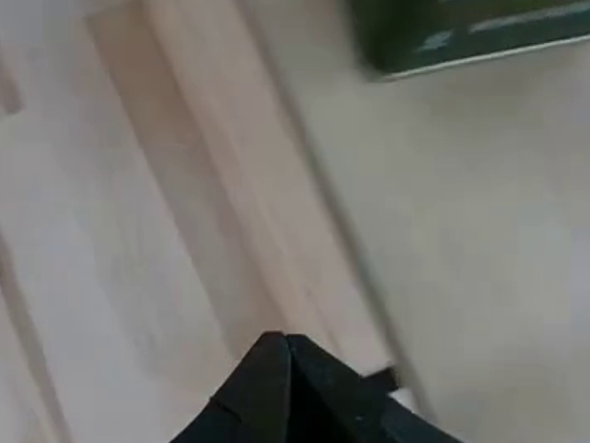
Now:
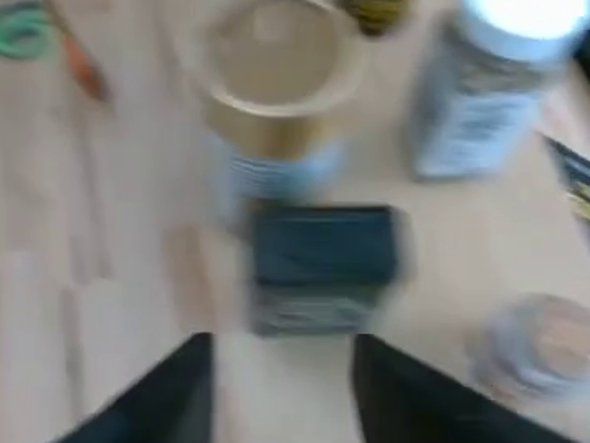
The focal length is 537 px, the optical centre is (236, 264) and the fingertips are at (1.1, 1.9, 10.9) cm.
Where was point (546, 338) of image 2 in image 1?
out of view
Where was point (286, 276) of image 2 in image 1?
out of view
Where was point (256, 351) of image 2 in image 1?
[370, 101]
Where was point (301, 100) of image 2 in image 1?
out of view
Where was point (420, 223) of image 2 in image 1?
out of view
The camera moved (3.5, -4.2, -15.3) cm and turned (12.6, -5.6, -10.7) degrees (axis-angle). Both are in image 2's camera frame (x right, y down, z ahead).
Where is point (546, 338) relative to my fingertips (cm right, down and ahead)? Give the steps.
Match in image 1: out of view, so can't triangulate
Depth ≈ 22.8 cm
Right of the camera = (x - centre x) * depth / focal length = (546 - 236) * 22.8 / 537 = 13.2 cm
Down from the camera = (y - centre y) * depth / focal length = (338 - 264) * 22.8 / 537 = 3.1 cm
Offset = (right, down, depth) - fingertips = (13.2, 3.1, 22.8) - (1.1, 1.9, 10.9) = (12.1, 1.2, 11.9) cm
Between the fingers? no
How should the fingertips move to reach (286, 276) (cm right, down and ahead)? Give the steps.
Match in image 1: out of view, so can't triangulate
Depth ≈ 18.9 cm
Right of the camera = (x - centre x) * depth / focal length = (286 - 236) * 18.9 / 537 = 1.8 cm
Down from the camera = (y - centre y) * depth / focal length = (276 - 264) * 18.9 / 537 = 0.4 cm
Offset = (right, down, depth) - fingertips = (1.8, 0.4, 18.9) - (1.1, 1.9, 10.9) = (0.7, -1.5, 8.0) cm
Between the fingers? no
